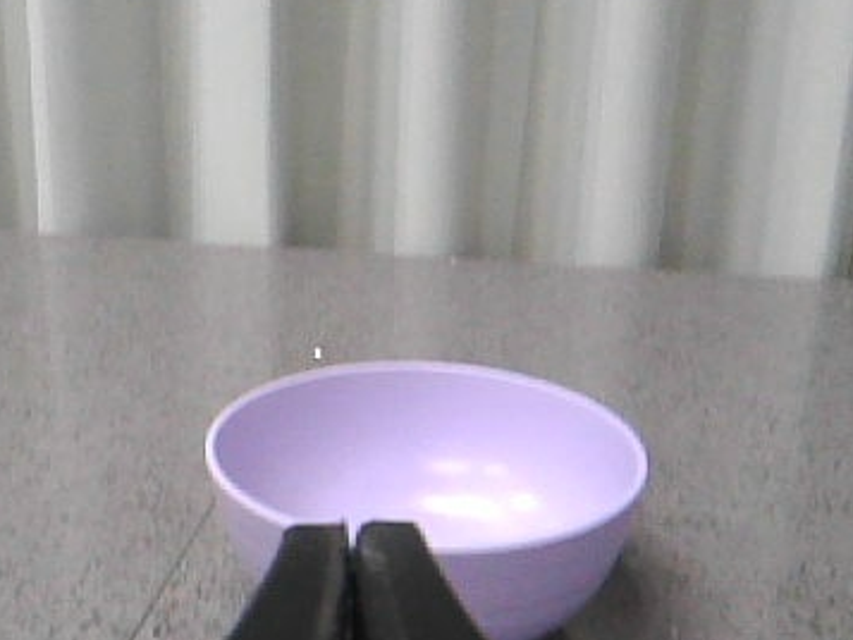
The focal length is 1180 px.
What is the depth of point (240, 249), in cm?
80.7
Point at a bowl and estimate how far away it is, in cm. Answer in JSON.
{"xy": [517, 476], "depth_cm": 40.5}
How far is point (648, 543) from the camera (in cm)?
42.3
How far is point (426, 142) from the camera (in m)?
0.78
